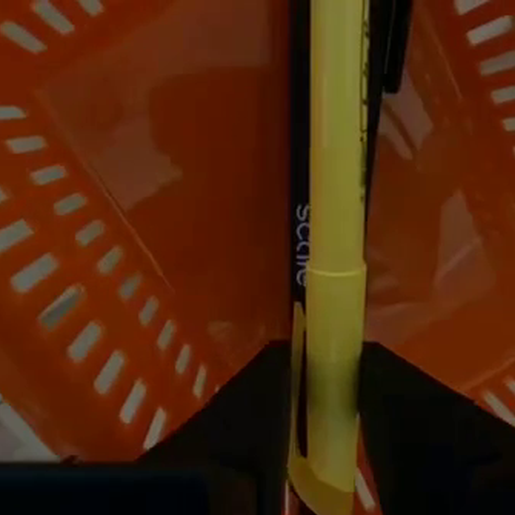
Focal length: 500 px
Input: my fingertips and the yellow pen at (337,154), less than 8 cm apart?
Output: yes
